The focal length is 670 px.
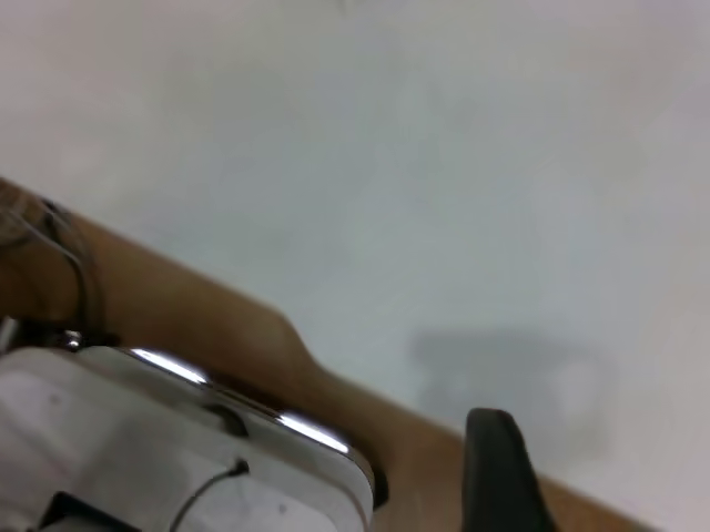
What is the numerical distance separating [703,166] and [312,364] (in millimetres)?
333

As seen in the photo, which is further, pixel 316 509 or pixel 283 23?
pixel 283 23

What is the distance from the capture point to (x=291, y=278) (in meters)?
0.532

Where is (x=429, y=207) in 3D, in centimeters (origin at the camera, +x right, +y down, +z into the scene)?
(6.4, -5.0, 53.0)

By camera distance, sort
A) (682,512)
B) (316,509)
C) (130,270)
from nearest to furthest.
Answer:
1. (316,509)
2. (682,512)
3. (130,270)

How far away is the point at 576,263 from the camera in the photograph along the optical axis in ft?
1.688

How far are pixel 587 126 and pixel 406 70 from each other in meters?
0.148

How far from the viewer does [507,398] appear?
507mm

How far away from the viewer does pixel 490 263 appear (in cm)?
52.0

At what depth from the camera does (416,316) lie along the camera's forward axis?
1.707 feet

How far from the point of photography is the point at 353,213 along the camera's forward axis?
535mm

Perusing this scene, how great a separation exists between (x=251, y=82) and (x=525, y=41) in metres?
0.222

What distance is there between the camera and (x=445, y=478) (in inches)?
19.97

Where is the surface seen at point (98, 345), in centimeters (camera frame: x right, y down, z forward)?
(-20.1, 5.9, 54.5)

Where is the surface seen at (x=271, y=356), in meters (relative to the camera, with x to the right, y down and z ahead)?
(-0.061, 0.066, 0.528)

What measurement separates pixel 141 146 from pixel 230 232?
0.104 meters

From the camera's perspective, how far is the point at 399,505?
508 mm

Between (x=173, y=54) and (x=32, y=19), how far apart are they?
12.8 cm

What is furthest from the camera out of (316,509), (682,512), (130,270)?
(130,270)

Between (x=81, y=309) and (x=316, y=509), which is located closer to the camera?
(x=316, y=509)

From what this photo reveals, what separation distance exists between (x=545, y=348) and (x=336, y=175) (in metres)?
0.209

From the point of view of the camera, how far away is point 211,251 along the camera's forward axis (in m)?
0.541

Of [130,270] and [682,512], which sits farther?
[130,270]
